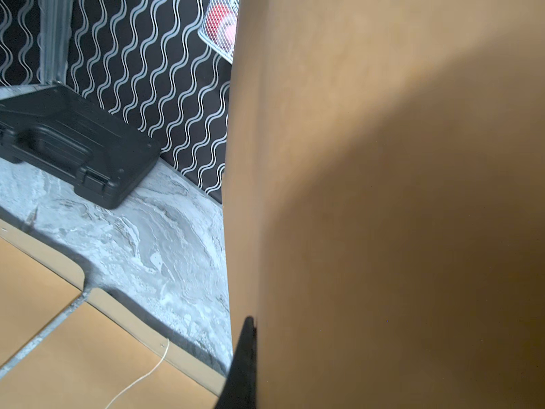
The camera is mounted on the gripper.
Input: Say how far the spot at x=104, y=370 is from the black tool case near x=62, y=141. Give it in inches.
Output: 13.3 inches
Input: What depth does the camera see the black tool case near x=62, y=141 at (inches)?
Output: 14.2 inches
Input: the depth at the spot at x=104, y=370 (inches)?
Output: 10.4 inches
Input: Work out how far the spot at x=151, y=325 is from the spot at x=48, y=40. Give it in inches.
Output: 26.5 inches
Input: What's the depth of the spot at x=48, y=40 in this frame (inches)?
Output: 20.1 inches
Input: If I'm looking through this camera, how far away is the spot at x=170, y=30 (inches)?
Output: 18.9 inches
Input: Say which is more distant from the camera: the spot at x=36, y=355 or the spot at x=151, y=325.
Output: The spot at x=151, y=325
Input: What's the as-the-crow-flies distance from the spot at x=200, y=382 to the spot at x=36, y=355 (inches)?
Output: 7.6 inches
